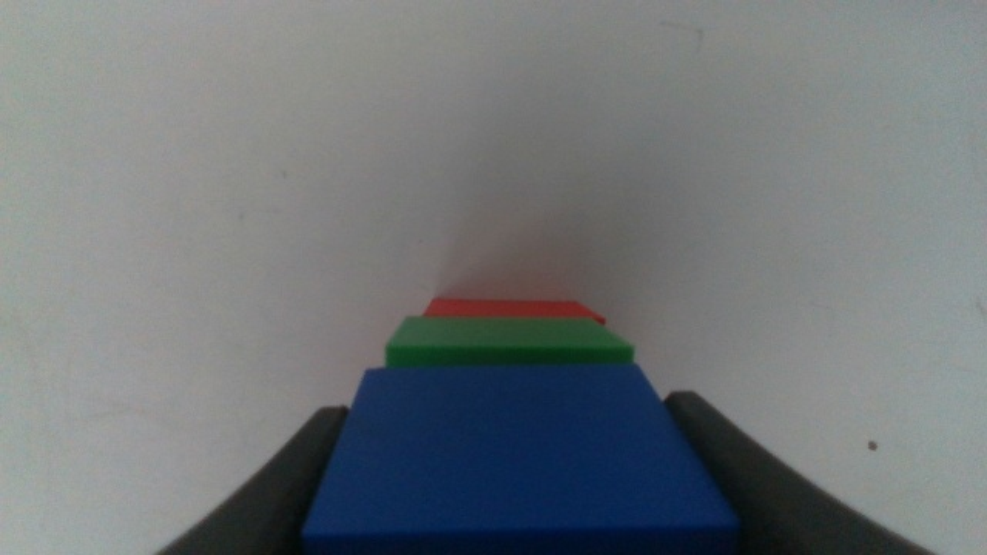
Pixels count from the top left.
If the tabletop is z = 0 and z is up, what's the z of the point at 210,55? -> It's 0 cm up.
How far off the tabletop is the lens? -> The camera is at 24 cm.
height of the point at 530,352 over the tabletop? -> It's 5 cm up.
